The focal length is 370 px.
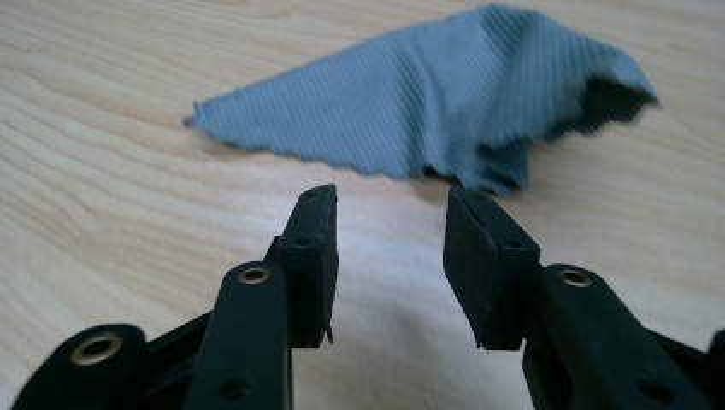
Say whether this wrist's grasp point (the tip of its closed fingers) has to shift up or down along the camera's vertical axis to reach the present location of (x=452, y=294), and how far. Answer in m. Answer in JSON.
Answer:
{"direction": "down", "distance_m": 0.026}

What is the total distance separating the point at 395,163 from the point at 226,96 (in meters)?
0.093

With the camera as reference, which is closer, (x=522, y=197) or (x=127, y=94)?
(x=522, y=197)

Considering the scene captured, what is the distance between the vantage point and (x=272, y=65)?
0.673 ft

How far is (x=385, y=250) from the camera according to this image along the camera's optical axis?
0.145 meters

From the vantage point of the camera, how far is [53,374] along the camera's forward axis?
50 millimetres

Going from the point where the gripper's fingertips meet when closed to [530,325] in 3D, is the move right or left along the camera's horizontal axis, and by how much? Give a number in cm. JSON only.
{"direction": "right", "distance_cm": 2.3}

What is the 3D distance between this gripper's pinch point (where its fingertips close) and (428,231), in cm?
4.1

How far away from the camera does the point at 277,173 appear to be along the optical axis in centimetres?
16.6

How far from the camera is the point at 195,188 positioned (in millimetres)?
162

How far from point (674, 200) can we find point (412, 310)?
0.123 m

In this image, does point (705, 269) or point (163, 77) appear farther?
point (163, 77)

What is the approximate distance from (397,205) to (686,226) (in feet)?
0.383

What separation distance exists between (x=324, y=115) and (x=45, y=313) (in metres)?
0.136

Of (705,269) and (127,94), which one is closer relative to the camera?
(705,269)

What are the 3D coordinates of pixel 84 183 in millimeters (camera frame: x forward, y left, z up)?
(164, 123, 9)

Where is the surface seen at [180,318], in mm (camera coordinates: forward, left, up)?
(132, 65, -41)

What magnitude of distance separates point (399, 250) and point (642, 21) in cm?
21.7

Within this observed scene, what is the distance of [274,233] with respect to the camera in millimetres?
150

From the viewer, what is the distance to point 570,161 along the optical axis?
16.7 cm

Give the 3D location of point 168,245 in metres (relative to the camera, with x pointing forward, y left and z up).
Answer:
(0.148, 0.077, -0.016)

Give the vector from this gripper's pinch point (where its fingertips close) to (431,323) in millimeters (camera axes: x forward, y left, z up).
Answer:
(18, -16, -35)

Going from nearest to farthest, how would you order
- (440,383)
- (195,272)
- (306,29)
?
(440,383) < (195,272) < (306,29)

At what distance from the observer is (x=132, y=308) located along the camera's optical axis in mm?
134

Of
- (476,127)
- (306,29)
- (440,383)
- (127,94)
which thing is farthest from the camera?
(306,29)

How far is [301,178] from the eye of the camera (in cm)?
16.4

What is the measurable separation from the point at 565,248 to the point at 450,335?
5.9 centimetres
